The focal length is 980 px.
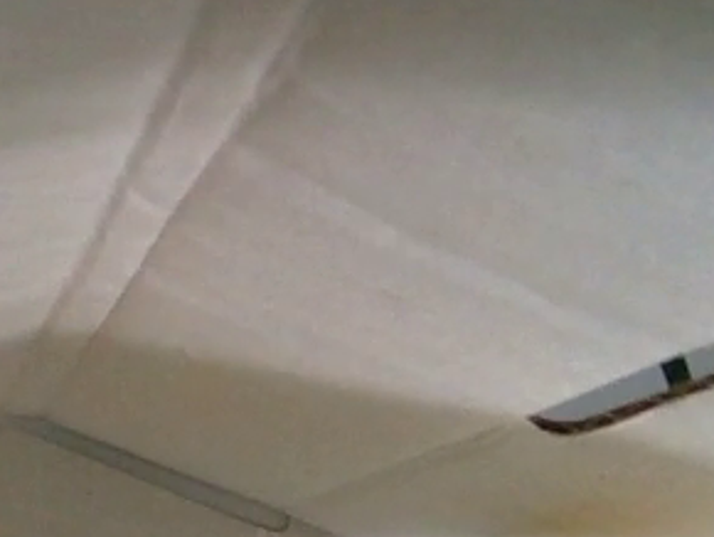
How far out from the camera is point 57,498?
0.096 m

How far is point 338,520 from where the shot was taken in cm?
10.1

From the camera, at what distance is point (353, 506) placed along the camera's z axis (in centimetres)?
9.6

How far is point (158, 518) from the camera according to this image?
0.099m

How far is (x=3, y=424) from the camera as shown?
0.310 ft

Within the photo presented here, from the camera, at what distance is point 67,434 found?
96 millimetres

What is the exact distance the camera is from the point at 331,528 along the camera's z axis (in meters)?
0.103
